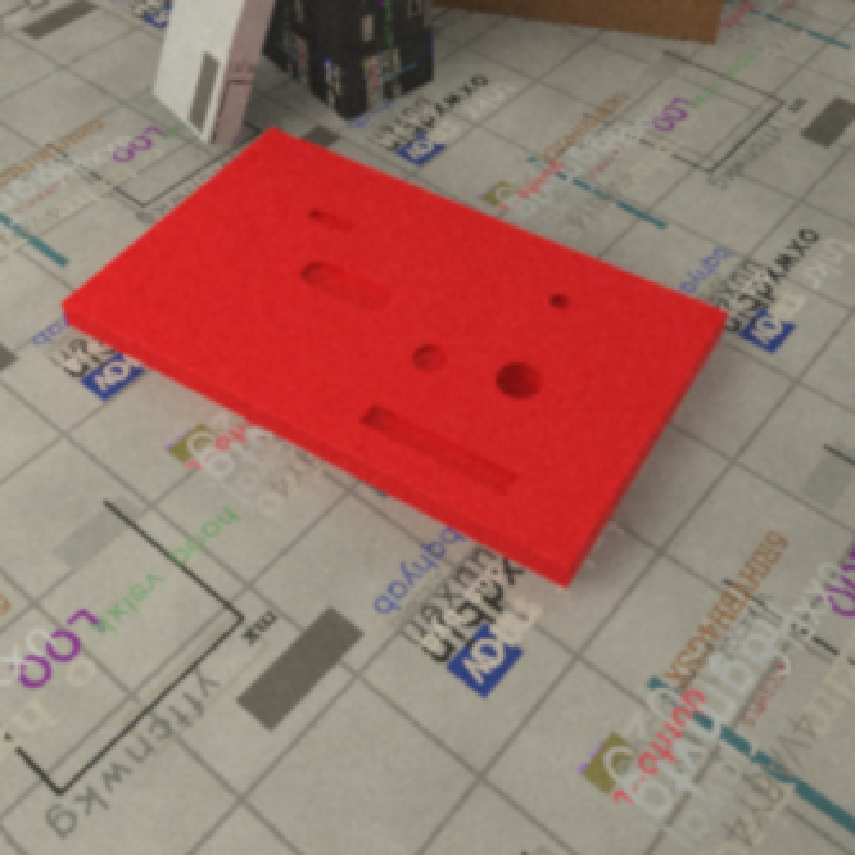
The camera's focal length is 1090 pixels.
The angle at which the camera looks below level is 52 degrees.
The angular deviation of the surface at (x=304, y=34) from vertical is 0 degrees.
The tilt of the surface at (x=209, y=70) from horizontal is 65 degrees.
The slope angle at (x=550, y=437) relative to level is 0 degrees.
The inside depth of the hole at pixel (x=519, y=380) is 1 cm.
